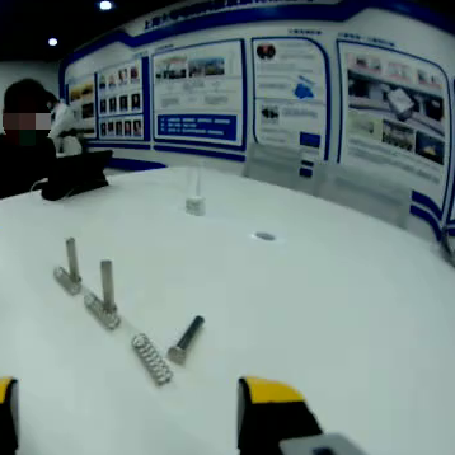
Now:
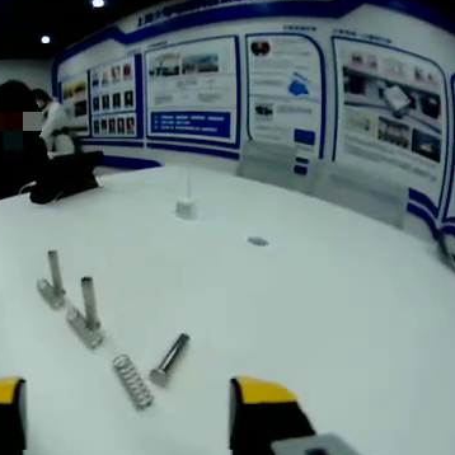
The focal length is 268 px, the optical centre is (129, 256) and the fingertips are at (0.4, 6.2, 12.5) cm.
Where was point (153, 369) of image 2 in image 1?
[171, 347]
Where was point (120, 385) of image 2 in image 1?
[138, 363]
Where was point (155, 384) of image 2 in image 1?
[173, 362]
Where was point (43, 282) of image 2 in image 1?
[60, 270]
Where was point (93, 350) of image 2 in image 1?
[111, 331]
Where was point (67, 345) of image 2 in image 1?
[85, 327]
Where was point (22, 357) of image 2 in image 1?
[36, 343]
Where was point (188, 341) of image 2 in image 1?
[203, 324]
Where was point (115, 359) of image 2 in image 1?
[133, 338]
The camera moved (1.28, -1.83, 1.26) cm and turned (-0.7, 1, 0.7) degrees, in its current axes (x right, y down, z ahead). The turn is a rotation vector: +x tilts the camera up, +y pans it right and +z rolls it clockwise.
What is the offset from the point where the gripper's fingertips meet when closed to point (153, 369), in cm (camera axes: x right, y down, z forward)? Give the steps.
In image 1: (171, 347)
Lens distortion: too large to triangulate
Estimated depth ~ 20.4 cm
Right of the camera ~ 2.0 cm
Down from the camera ~ 9.2 cm
From the fingertips = (right, down, depth) - fingertips = (2.0, 9.2, 20.4) - (0.4, 6.2, 12.5) = (1.6, 3.0, 7.9) cm
Would the fingertips close on that exact spot? no
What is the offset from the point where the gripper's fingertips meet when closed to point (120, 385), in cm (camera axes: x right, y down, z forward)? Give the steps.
In image 1: (138, 363)
Lens distortion: too large to triangulate
Estimated depth ~ 20.4 cm
Right of the camera ~ -0.8 cm
Down from the camera ~ 10.7 cm
From the fingertips = (right, down, depth) - fingertips = (-0.8, 10.7, 20.4) - (0.4, 6.2, 12.5) = (-1.2, 4.5, 7.9) cm
Would the fingertips close on that exact spot? no
